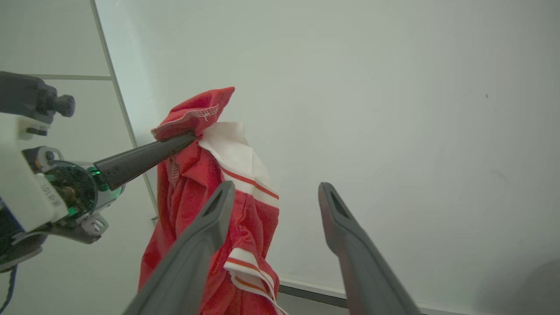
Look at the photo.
In the real scene, the surface at 428,141 and the surface at 488,134 are separated by 10.3 centimeters, point to point.
From the viewpoint of this photo, the surface at 431,18 is 38.1 centimeters away.
The direct distance between the surface at 431,18 and the surface at 322,136 works out to 31.6 centimeters.
Checking the surface at 416,234 against the surface at 428,141, the farther from the camera turns out to be the surface at 416,234.
Of the surface at 488,134 and the surface at 456,303, the shallower in depth is the surface at 488,134.
The surface at 322,136 has a depth from the camera of 55.7 centimeters.
